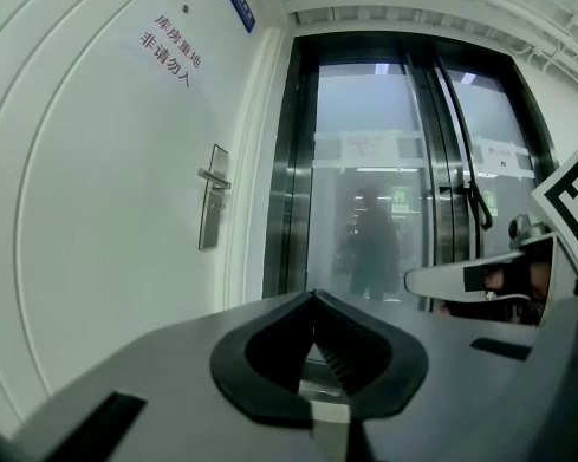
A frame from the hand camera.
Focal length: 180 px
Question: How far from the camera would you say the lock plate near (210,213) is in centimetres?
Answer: 53.9 centimeters

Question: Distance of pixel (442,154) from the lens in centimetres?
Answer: 69.1 centimeters

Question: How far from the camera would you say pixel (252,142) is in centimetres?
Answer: 64.3 centimeters

